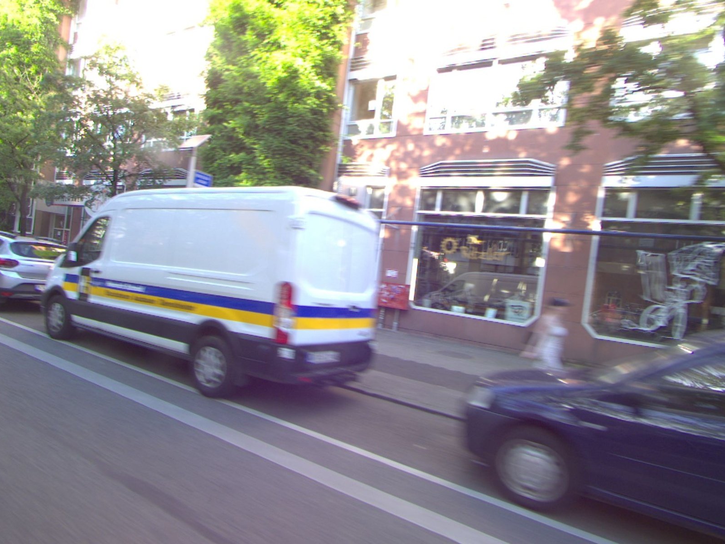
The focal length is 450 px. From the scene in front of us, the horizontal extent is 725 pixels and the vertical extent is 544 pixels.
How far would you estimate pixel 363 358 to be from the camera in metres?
5.72

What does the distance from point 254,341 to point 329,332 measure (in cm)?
85

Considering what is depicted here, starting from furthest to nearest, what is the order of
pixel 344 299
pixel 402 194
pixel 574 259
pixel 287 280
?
pixel 402 194
pixel 574 259
pixel 344 299
pixel 287 280

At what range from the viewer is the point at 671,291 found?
10.6 m

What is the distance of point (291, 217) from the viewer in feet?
15.7

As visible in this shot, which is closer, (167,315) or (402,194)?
(167,315)

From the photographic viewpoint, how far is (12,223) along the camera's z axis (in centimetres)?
2549

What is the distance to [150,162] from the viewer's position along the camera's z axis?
1830 centimetres

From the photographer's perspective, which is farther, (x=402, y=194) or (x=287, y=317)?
(x=402, y=194)

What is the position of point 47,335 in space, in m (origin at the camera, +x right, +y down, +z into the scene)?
(-5.32, 1.03, 7.42)

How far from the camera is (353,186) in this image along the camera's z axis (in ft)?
46.4

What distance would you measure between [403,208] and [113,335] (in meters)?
9.69

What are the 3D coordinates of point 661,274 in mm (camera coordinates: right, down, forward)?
(7034, 67, 10658)

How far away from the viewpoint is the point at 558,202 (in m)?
11.9

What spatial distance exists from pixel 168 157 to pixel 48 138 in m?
4.60

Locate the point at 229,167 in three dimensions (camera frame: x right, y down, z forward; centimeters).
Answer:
(-435, -328, 1462)

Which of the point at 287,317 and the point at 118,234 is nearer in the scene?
the point at 287,317

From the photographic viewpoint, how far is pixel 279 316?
15.3ft

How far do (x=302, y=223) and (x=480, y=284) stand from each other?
1479cm

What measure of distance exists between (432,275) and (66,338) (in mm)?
14493

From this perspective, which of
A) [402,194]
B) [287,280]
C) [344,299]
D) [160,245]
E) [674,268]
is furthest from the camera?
[402,194]

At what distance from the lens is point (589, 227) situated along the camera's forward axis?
11.4 meters

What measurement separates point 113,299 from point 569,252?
10.4m
